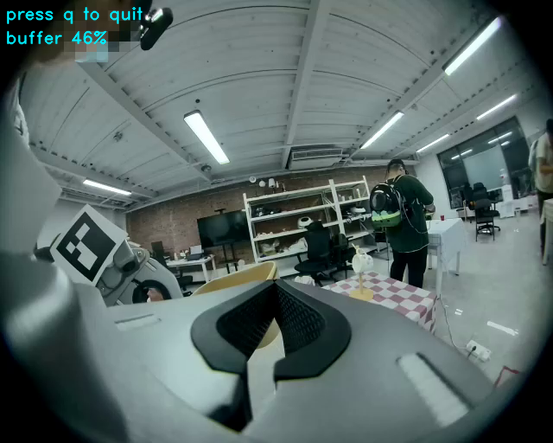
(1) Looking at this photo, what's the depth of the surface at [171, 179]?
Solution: 2.84 m
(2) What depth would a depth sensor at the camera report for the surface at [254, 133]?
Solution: 2.09 m
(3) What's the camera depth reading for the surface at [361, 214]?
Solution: 2.86 m
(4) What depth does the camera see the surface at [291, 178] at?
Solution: 3.41 m
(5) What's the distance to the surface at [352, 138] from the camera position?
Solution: 2.56 m
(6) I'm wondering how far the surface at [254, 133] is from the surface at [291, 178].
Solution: 1.61 m
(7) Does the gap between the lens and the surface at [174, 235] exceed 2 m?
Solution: yes
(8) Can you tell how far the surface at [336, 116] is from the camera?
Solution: 1.87 m
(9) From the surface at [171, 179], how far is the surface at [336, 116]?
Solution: 4.05 m
